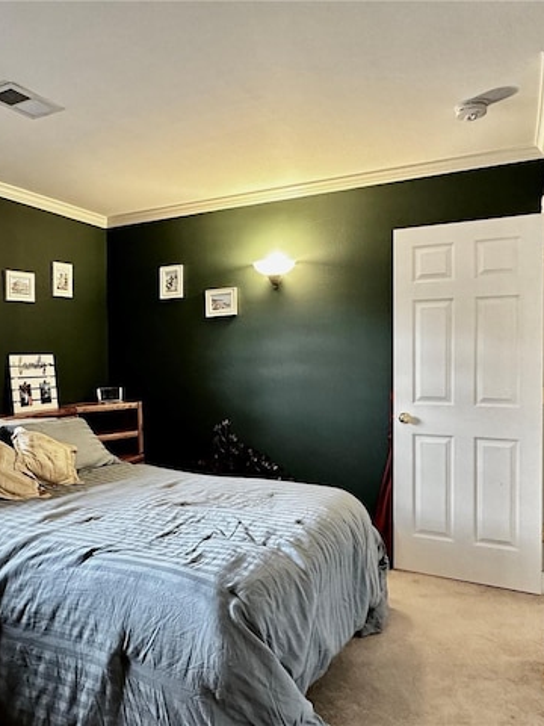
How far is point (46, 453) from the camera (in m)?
2.896
